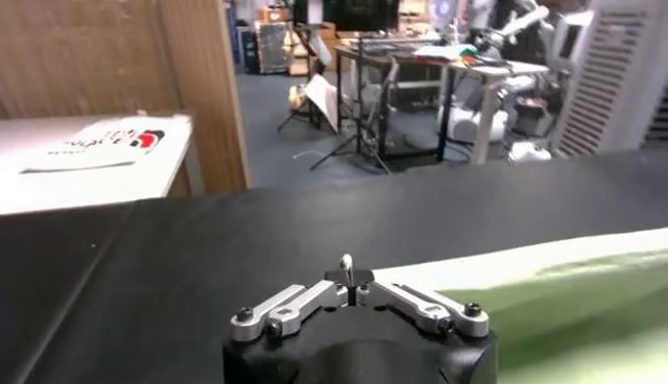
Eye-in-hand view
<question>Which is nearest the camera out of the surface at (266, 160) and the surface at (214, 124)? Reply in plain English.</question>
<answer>The surface at (214, 124) is nearer the lens.</answer>
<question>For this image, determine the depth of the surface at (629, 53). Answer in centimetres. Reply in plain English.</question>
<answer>The camera is 114.5 centimetres from the surface at (629, 53).</answer>
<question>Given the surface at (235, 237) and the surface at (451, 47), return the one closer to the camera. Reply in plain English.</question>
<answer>That's the surface at (235, 237).</answer>
